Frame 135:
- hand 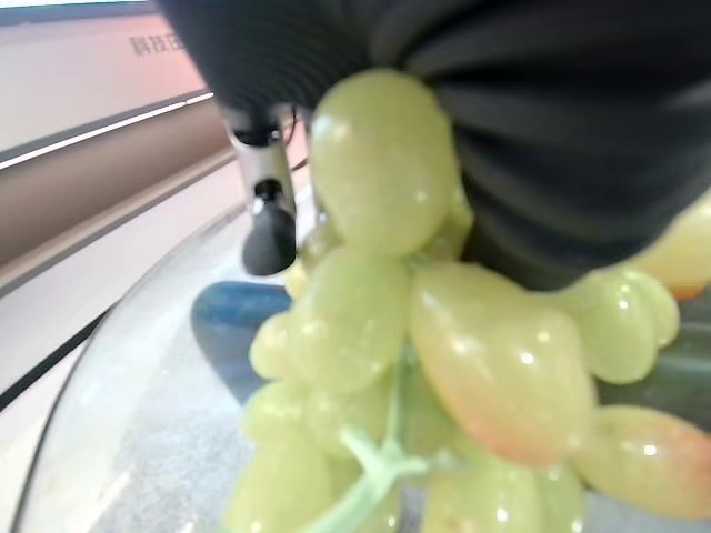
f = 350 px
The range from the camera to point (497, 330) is 5.8 cm.
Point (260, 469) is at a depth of 8.3 cm.
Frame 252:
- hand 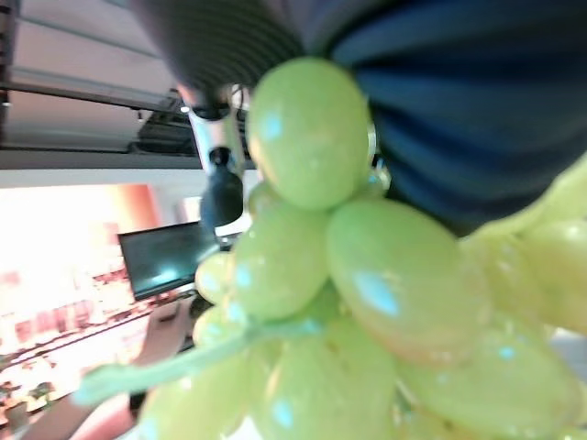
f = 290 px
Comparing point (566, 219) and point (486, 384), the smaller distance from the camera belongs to point (486, 384).
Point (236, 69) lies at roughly 6.1 cm from the camera.
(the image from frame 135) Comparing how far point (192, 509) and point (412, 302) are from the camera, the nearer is point (412, 302).
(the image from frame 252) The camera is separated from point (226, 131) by 8.7 cm.
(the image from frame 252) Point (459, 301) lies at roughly 4.8 cm from the camera.
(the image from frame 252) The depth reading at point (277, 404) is 5.4 cm.
